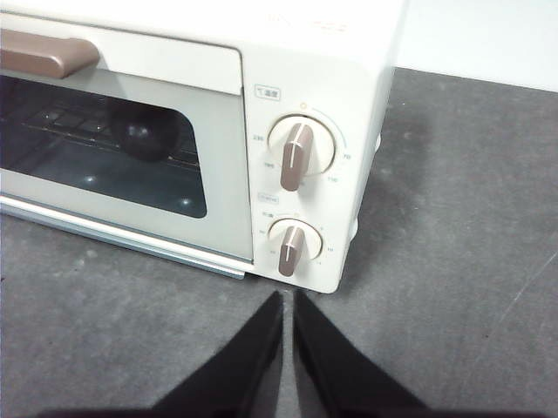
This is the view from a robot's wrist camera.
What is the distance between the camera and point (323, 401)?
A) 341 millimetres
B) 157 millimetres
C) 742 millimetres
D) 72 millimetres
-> D)
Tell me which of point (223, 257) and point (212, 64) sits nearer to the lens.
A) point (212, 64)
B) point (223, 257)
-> A)
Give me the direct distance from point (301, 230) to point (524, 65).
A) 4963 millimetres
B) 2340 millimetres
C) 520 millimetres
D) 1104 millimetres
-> C)
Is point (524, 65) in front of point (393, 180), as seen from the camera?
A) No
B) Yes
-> A)
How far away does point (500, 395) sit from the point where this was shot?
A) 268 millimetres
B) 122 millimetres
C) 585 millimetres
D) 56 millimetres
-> A)
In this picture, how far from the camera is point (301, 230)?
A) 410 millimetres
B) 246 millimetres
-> B)
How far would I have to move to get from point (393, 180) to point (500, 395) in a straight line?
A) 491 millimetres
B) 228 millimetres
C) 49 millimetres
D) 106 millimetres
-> B)
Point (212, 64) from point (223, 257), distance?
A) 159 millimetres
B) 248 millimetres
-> A)
